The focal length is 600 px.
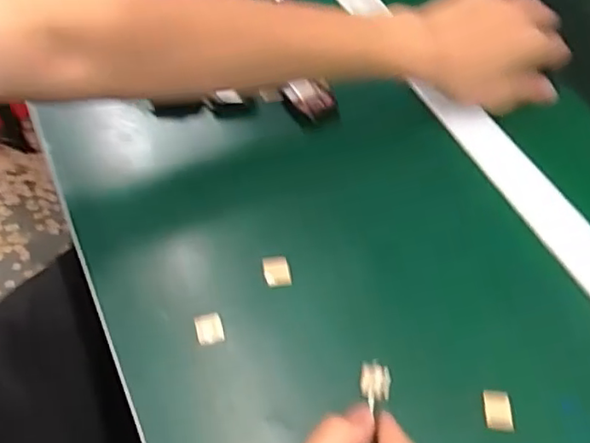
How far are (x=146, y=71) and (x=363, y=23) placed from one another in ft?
0.498

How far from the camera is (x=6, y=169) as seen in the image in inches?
54.26

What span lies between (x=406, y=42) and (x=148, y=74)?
0.178 m

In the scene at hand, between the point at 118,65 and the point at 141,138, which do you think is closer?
the point at 118,65

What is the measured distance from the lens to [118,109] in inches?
34.87

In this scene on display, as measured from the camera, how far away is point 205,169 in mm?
510

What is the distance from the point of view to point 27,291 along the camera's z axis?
0.550 m

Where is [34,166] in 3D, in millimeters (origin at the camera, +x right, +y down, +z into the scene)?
(-606, -128, 1390)

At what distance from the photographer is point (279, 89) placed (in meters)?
0.493

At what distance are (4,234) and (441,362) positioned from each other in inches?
42.88

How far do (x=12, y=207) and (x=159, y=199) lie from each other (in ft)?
3.109

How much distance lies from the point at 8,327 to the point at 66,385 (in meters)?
0.093

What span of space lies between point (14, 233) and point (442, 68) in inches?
43.76

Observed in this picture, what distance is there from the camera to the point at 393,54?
0.423m

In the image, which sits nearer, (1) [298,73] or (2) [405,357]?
(1) [298,73]

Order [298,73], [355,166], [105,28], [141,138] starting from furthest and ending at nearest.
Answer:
[141,138], [355,166], [298,73], [105,28]

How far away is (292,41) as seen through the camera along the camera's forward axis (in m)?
0.406

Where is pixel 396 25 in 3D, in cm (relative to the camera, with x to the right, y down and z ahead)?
(7.2, -13.9, 42.3)

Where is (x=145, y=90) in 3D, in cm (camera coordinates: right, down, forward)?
(-9.9, -8.7, 39.6)

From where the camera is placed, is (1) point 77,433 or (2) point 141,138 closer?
(1) point 77,433

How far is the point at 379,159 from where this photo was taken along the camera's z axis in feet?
1.582

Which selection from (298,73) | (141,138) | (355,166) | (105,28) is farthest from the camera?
(141,138)

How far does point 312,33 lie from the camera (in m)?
0.404
